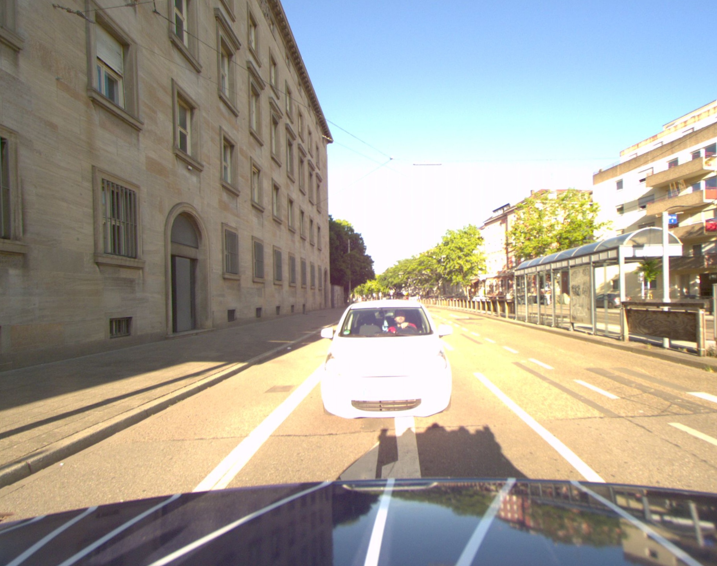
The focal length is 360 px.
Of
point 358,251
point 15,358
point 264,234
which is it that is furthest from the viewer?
point 358,251

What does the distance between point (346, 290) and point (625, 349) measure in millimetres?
58750

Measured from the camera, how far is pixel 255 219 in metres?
20.1

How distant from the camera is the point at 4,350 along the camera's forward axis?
749cm

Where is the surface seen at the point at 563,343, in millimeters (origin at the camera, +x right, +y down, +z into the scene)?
(6372, 1873, 10385)

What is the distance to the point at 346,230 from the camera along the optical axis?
60612mm

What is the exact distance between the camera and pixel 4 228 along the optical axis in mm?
7499

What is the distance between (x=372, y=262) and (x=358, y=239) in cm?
493

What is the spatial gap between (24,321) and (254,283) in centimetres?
1180

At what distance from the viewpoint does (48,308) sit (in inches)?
329

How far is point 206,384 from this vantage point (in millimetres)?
7082

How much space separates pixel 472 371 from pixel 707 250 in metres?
35.3

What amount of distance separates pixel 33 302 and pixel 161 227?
15.6 ft

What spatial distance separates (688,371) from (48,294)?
43.2 ft

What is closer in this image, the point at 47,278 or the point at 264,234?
the point at 47,278

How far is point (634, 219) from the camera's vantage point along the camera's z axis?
35544 millimetres

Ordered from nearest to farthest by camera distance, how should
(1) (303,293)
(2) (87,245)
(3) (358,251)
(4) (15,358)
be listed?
(4) (15,358)
(2) (87,245)
(1) (303,293)
(3) (358,251)

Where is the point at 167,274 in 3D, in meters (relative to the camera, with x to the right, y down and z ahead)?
(-6.13, -0.25, 12.32)

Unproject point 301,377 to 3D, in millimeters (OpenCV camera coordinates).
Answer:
(-1181, 2036, 7691)

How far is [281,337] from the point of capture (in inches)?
566

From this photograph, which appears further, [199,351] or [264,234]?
[264,234]

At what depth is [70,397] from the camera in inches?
246

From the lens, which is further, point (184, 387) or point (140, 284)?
point (140, 284)
